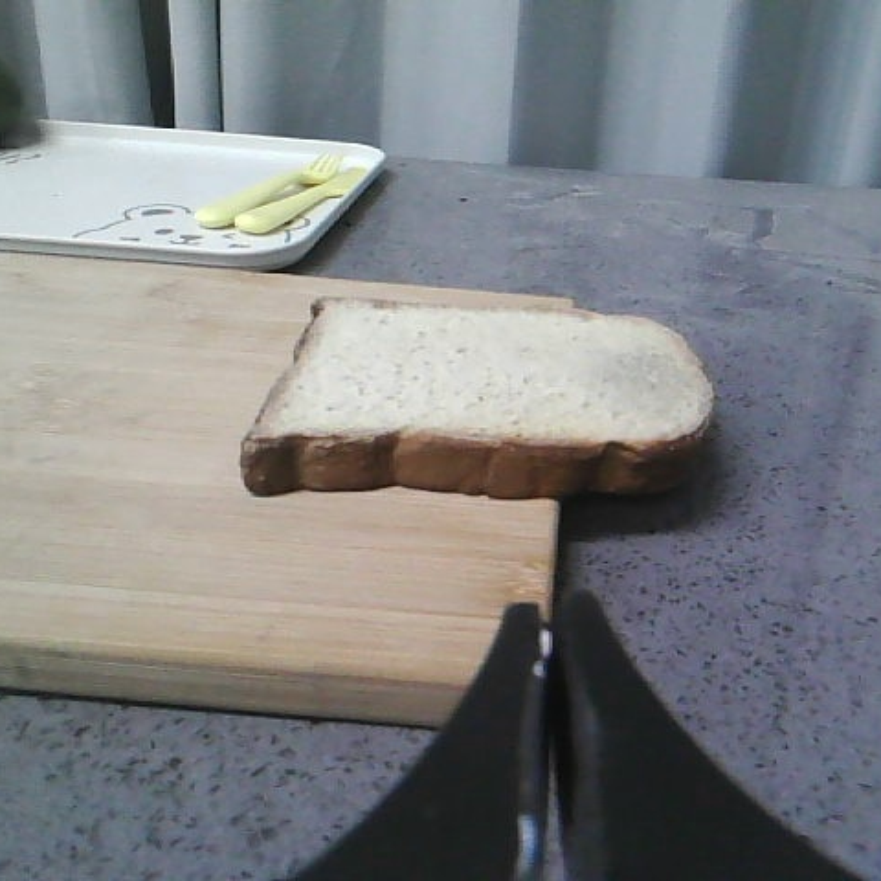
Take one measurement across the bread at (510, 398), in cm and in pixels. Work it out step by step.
Actual size ≈ 13.4 cm
Endpoints: (269, 397), (711, 400)
Size in the image = √((711 − 269)² + (400 − 397)²) = 442 px
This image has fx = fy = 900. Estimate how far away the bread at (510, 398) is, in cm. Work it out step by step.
Depth = focal length × actual size / size in the image = 900 × 13.4 / 442 = 27.3 cm
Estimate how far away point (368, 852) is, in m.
0.06
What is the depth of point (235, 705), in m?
0.20
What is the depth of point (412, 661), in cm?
19.7
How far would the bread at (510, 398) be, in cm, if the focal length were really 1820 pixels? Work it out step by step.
Depth = focal length × actual size / size in the image = 1820 × 13.4 / 442 = 55.2 cm
